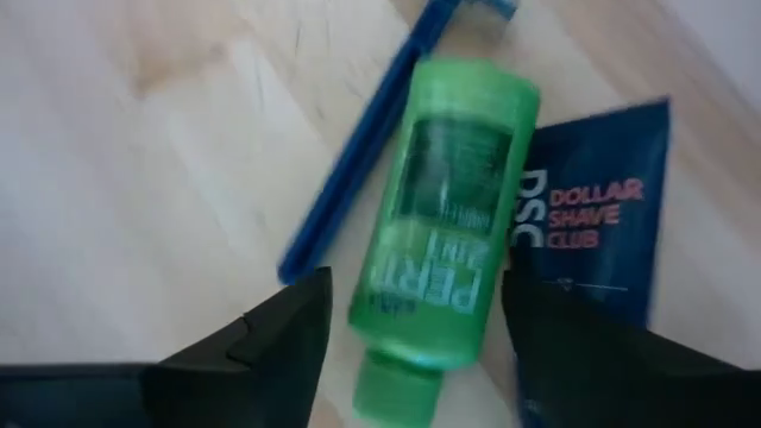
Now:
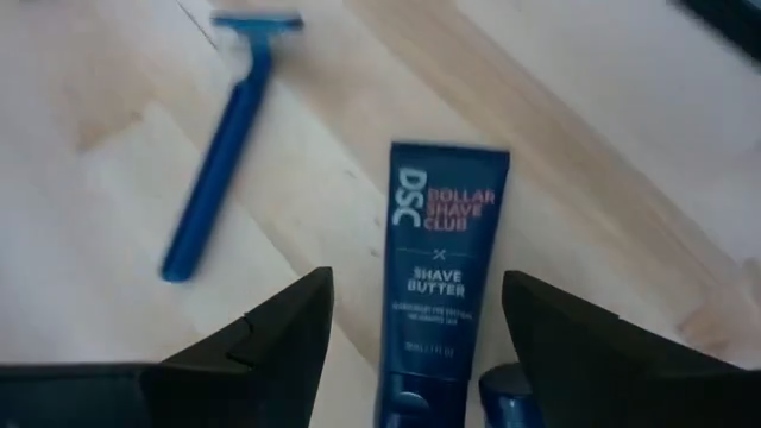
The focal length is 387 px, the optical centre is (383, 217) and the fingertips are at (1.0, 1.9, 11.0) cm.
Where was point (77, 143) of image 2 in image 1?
[134, 76]
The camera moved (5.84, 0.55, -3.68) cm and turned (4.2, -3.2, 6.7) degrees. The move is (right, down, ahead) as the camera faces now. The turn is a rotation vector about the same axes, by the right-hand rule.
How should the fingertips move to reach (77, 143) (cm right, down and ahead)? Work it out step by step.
Same point in image 1: (134, 76)
Lens distortion: small
Corrected for the turn = (134, 76) rotated by (-4.2, 3.2, -6.7) degrees = (156, 138)
Shift in x = 156 - 77 = 79 px
Pixels from centre = 156 - 383 = -227 px
Depth = (focal length * move right - pixels from centre * move ahead) / shift = (387 * 5.84 - (-227) * (-3.68)) / 79 = (2260.08 - 835.36) / 79 = 1424.72 / 79 = 18.0 cm
Right of the camera ≈ -14.5 cm
Down from the camera ≈ -3.5 cm
Offset = (right, down, depth) - fingertips = (-14.5, -3.5, 18.0) - (1.0, 1.9, 11.0) = (-15.5, -5.4, 7.0) cm
Would the fingertips close on that exact spot? no
